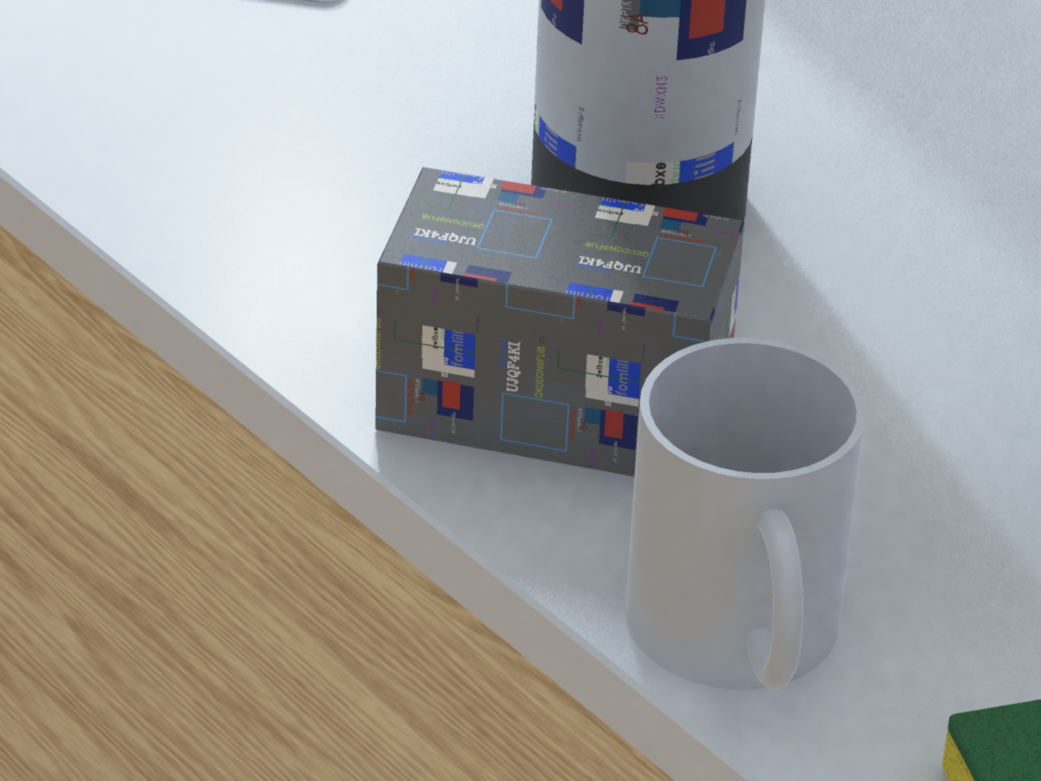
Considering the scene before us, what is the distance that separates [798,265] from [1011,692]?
25.1cm

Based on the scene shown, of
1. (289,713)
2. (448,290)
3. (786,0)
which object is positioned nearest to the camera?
(448,290)

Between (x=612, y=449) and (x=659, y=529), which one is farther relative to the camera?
(x=612, y=449)

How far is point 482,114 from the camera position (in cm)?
146.9

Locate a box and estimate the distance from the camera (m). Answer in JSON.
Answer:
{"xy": [540, 314], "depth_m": 1.250}

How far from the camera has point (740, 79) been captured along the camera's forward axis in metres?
1.353

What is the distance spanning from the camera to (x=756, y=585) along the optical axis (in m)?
1.169

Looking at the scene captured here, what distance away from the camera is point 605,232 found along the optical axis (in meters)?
1.272

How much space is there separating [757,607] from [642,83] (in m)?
0.250

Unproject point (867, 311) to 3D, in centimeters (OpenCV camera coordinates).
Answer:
(13.6, -3.1, 137.1)

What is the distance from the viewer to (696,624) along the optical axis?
118.4cm

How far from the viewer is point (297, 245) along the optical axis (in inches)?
54.81

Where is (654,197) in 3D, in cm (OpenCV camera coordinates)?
(5.2, -7.6, 136.8)

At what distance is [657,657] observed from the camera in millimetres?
1205

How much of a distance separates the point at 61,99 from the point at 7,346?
101.3cm

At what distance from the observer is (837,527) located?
1.172 m

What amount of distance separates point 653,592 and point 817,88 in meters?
0.371

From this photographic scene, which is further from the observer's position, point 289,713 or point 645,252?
point 289,713
